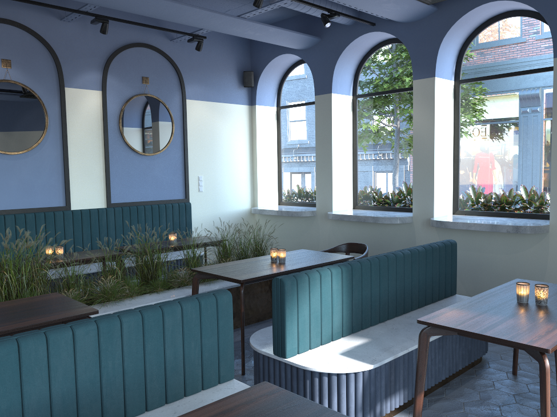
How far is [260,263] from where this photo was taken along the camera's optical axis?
4665mm

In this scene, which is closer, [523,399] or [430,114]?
[523,399]

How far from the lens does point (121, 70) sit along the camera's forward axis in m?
6.79

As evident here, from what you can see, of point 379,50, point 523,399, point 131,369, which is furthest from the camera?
point 379,50

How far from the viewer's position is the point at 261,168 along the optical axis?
8.48 metres

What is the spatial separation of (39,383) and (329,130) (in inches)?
226

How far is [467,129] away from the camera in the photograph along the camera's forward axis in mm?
6303

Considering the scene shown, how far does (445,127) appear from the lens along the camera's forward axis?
6.27 metres

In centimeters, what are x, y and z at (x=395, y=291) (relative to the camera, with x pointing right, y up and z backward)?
(90, -64, -391)

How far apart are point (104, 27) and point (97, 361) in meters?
4.86

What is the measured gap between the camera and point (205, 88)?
7745 millimetres

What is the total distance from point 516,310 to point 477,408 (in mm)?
824

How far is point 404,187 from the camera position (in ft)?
23.0

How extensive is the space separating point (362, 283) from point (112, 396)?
191 centimetres

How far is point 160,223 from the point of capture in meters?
7.21

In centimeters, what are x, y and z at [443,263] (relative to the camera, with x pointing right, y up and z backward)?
(143, -48, -441)

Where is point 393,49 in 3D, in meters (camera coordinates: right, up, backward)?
(1.58, 2.18, -6.98)

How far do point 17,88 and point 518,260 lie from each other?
19.6 feet

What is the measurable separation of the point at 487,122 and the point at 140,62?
181 inches

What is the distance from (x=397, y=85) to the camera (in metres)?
6.97

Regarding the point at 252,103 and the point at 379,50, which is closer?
the point at 379,50

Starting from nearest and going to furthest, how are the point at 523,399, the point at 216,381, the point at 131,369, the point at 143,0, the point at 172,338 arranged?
1. the point at 131,369
2. the point at 172,338
3. the point at 216,381
4. the point at 523,399
5. the point at 143,0
